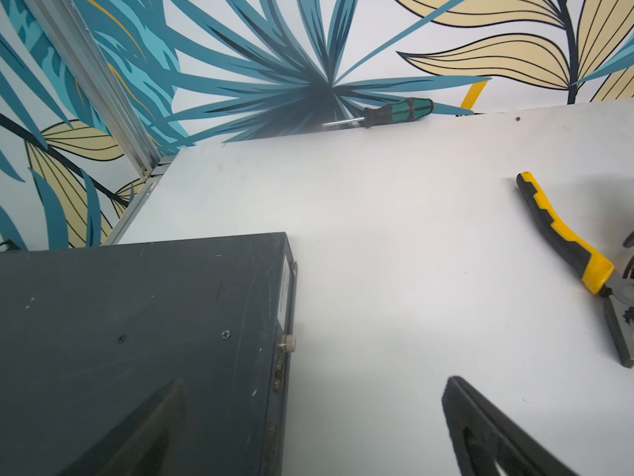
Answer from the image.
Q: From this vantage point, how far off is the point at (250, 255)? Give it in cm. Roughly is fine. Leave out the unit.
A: 20
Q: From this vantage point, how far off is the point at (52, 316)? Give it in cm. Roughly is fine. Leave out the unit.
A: 18
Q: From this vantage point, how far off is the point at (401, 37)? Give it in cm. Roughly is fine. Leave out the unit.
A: 34
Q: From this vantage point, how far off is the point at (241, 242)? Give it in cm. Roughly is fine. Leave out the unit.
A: 21
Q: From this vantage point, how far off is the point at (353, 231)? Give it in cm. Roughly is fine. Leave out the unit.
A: 26
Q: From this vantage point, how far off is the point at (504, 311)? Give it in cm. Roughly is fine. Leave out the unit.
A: 20
